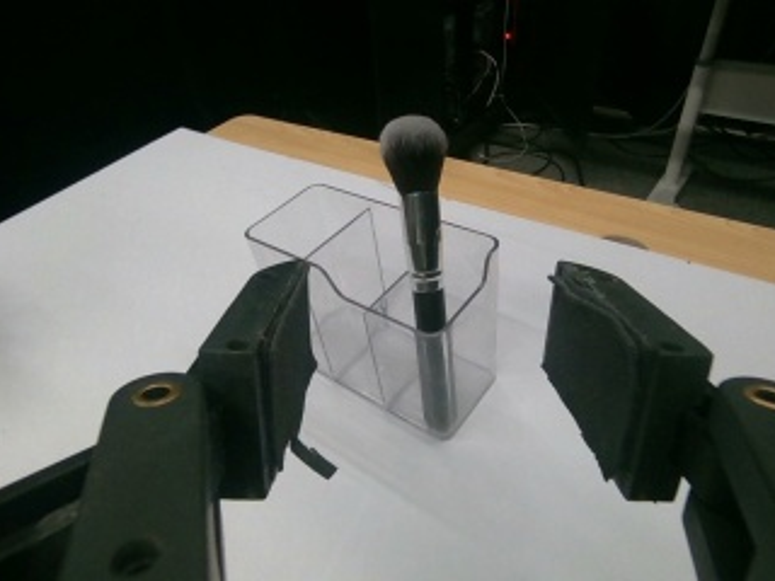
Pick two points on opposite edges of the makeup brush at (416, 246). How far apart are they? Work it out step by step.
True span ≈ 14.2 cm
Edge pixels: (413, 117), (421, 402)
Apparent span = √((421 - 413)² + (402 - 117)²) = 285 px
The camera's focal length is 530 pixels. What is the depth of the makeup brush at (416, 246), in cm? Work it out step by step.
Distance from the camera = focal length · true span / apparent span = 530 · 14.2 / 285 = 26.4 cm
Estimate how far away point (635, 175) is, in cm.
171.6
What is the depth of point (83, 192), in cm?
57.1
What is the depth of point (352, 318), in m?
0.27
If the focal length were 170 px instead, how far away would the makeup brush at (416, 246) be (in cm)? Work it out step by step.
Distance from the camera = focal length · true span / apparent span = 170 · 14.2 / 285 = 8.5 cm
